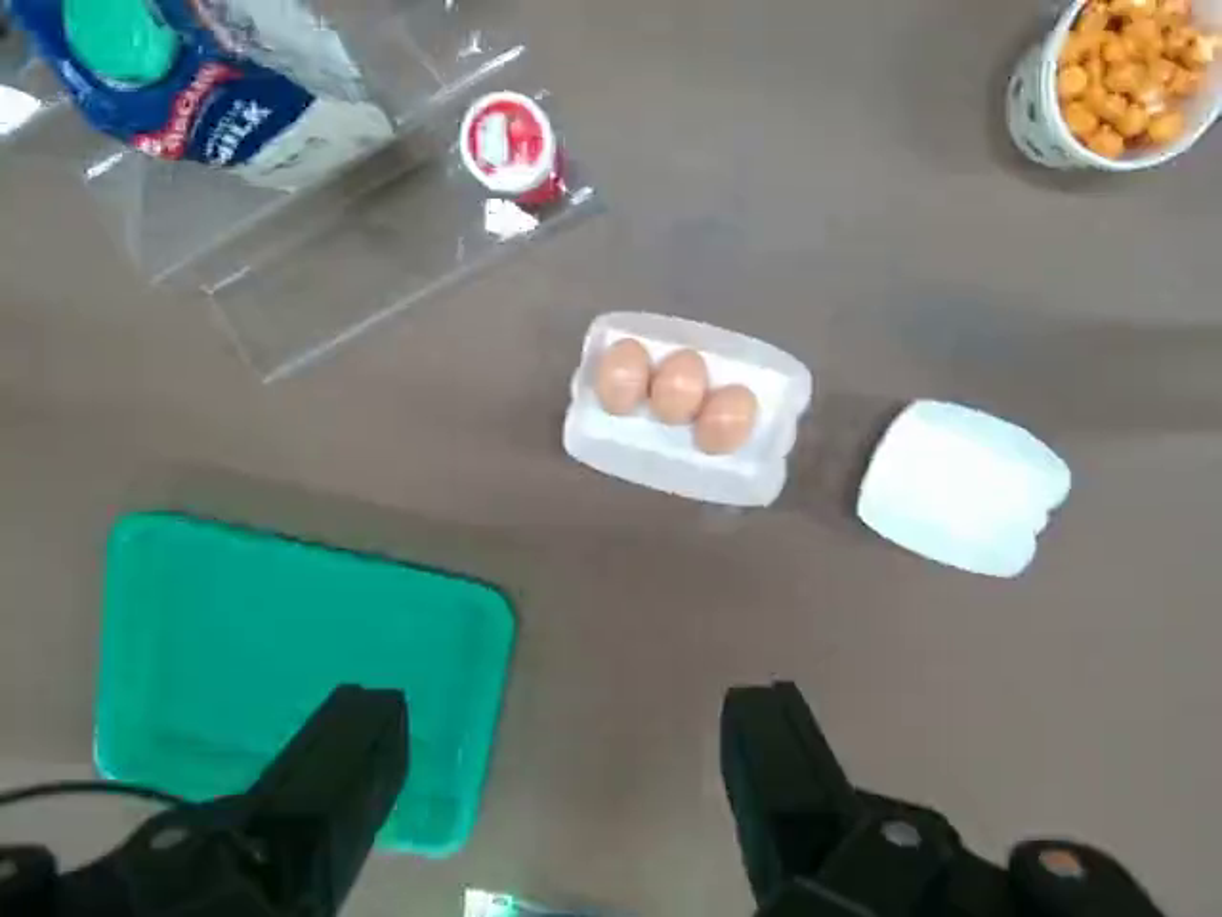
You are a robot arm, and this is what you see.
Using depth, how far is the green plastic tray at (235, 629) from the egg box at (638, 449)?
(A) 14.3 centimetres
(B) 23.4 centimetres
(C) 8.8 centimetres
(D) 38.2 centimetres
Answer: D
